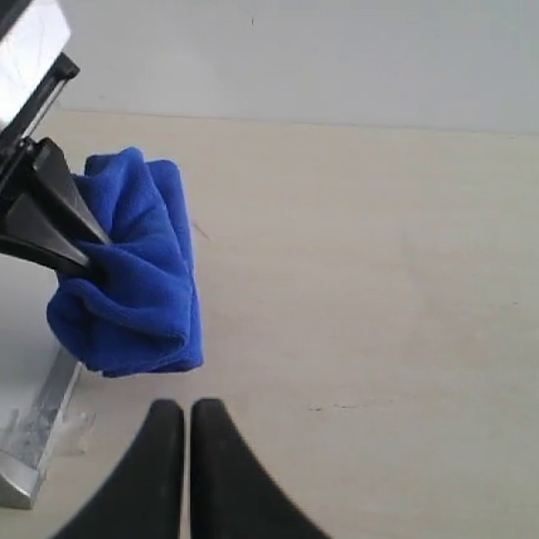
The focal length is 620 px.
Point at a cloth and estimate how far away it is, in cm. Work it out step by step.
Position in the image: (136, 278)
Opposite edges: (111, 154), (129, 375)
Span in the image = √((129 − 111)² + (375 − 154)²) = 222 px
Actual span ≈ 11.5 cm
Distance from the camera = focal length × actual span / span in the image = 620 × 11.5 / 222 = 32.1 cm
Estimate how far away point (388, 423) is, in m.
0.333
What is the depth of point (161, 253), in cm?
30.4
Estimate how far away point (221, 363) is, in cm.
36.8
